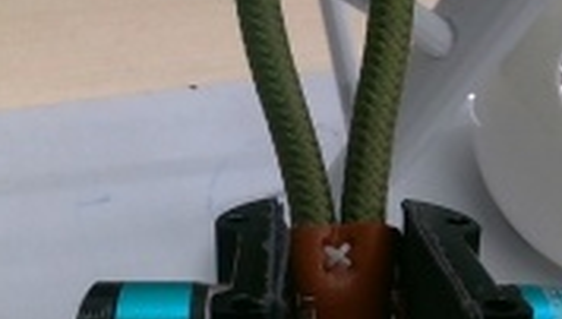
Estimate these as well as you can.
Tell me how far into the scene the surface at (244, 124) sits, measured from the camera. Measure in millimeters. Its depth is about 305 millimeters.
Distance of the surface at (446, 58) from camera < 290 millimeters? Yes.
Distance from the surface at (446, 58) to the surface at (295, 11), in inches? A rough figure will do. Best guess: 9 inches.
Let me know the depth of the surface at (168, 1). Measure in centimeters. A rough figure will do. It's about 36 centimeters away.
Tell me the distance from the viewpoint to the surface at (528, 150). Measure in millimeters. Depth: 251 millimeters.
